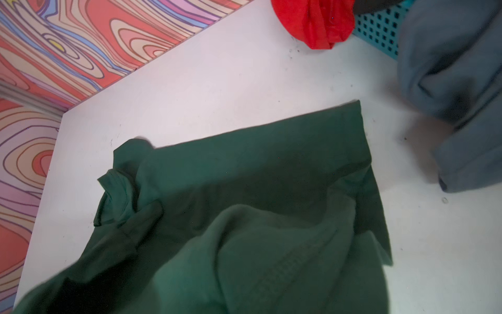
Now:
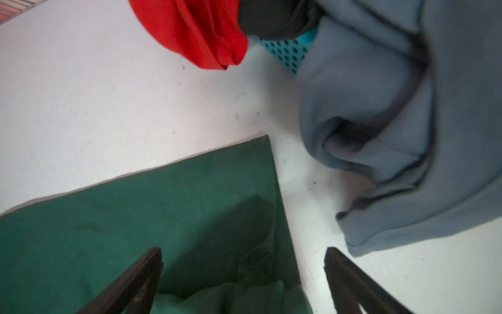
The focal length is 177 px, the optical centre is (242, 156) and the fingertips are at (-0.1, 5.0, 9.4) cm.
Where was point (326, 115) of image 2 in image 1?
[423, 53]
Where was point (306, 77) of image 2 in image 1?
[408, 23]
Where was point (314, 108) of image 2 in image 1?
[413, 50]
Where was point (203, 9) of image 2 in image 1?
[327, 3]
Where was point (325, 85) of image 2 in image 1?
[424, 26]
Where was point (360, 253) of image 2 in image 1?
[455, 187]
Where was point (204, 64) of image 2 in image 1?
[316, 44]
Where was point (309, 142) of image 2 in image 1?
[405, 83]
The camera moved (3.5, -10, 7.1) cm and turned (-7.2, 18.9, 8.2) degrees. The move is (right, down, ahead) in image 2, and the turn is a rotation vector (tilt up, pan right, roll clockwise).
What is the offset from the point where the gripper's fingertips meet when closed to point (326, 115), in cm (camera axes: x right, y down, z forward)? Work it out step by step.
Same point in image 1: (423, 53)
Lens distortion: small, but non-square pixels can throw off triangulation
Depth ≈ 10.9 cm
Right of the camera = (x - centre x) * depth / focal length = (326 - 242) * 10.9 / 177 = 5.2 cm
Down from the camera = (y - centre y) * depth / focal length = (115 - 156) * 10.9 / 177 = -2.5 cm
Offset = (right, down, depth) - fingertips = (5.2, -2.5, 10.9) - (-0.1, 5.0, 9.4) = (5.3, -7.5, 1.5) cm
Would closing now pinch that exact spot? no
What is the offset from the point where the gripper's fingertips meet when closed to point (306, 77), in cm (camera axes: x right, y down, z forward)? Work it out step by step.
Same point in image 1: (408, 23)
Lens distortion: small, but non-square pixels can throw off triangulation
Depth ≈ 9.9 cm
Right of the camera ≈ 3.6 cm
Down from the camera ≈ -4.1 cm
Offset = (right, down, depth) - fingertips = (3.6, -4.1, 9.9) - (-0.1, 5.0, 9.4) = (3.7, -9.1, 0.5) cm
Would closing now pinch that exact spot? no
